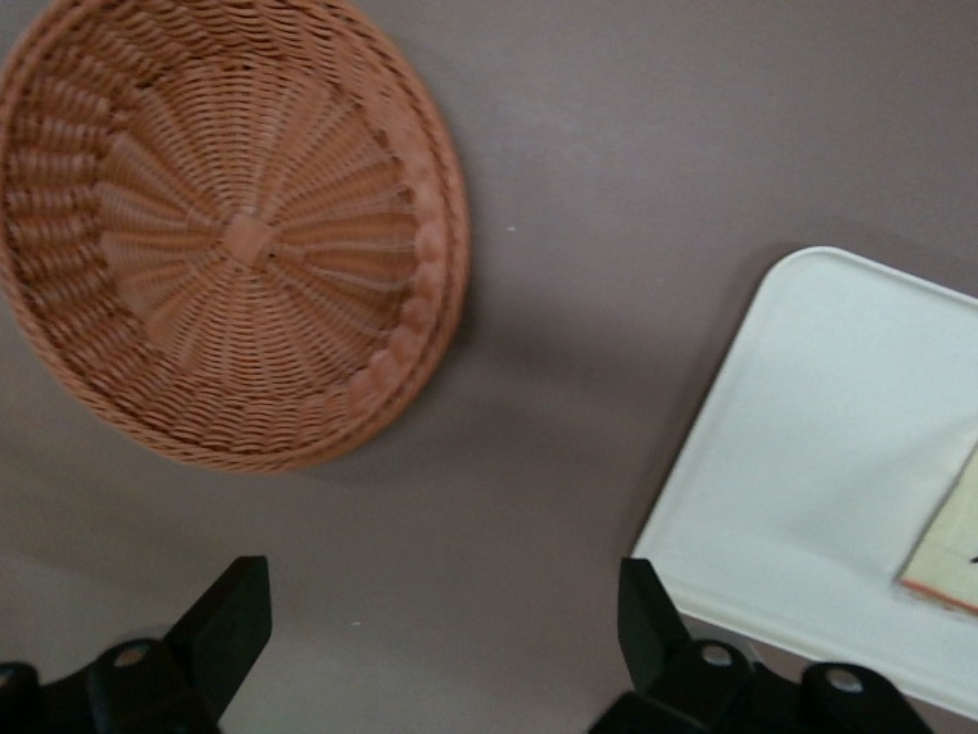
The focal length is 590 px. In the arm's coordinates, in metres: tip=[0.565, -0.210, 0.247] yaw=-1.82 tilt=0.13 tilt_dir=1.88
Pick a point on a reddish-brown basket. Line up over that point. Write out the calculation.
Reddish-brown basket: at (229, 230)
Where the gripper would land: (513, 368)
Gap right in the picture ≈ -0.181 m
Gap up in the picture ≈ 0.093 m
Picture right, in the arm's axes = (cos(yaw), sin(yaw)) = (cos(-1.82), sin(-1.82)) = (-0.247, -0.969)
Picture up, in the arm's axes = (-sin(yaw), cos(yaw)) = (0.969, -0.247)
Move = gap right × picture right + gap up × picture up = -0.181 × (-0.247, -0.969) + 0.093 × (0.969, -0.247) = (0.135, 0.152) m
Goal = tip + move = (0.565, -0.210) + (0.135, 0.152) = (0.700, -0.058) m
Length of the move = √(0.135² + 0.152²) = 0.203 m
Lined up before the move (within 0.02 m)? 0.203 ≥ 0.02, so no
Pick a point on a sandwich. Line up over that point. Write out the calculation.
Sandwich: at (948, 542)
Where the gripper would land: (513, 368)
Gap right in the picture ≈ 0.291 m
Gap up in the picture ≈ -0.117 m
Picture right, in the arm's axes = (cos(yaw), sin(yaw)) = (cos(-1.82), sin(-1.82)) = (-0.247, -0.969)
Picture up, in the arm's axes = (-sin(yaw), cos(yaw)) = (0.969, -0.247)
Move = gap right × picture right + gap up × picture up = 0.291 × (-0.247, -0.969) + (-0.117) × (0.969, -0.247) = (-0.185, -0.253) m
Goal = tip + move = (0.565, -0.210) + (-0.185, -0.253) = (0.380, -0.463) m
Length of the move = √((-0.185)² + (-0.253)²) = 0.313 m
Lined up before the move (within 0.02 m)? 0.313 ≥ 0.02, so no
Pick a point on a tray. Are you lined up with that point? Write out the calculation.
Tray: at (856, 461)
Where the gripper would land: (513, 368)
Gap right in the picture ≈ 0.226 m
Gap up in the picture ≈ -0.060 m
Picture right, in the arm's axes = (cos(yaw), sin(yaw)) = (cos(-1.82), sin(-1.82)) = (-0.247, -0.969)
Picture up, in the arm's axes = (-sin(yaw), cos(yaw)) = (0.969, -0.247)
Move = gap right × picture right + gap up × picture up = 0.226 × (-0.247, -0.969) + (-0.060) × (0.969, -0.247) = (-0.114, -0.204) m
Goal = tip + move = (0.565, -0.210) + (-0.114, -0.204) = (0.451, -0.414) m
Length of the move = √((-0.114)² + (-0.204)²) = 0.234 m
Lined up (within 0.02 m)? 0.234 ≥ 0.02, so no
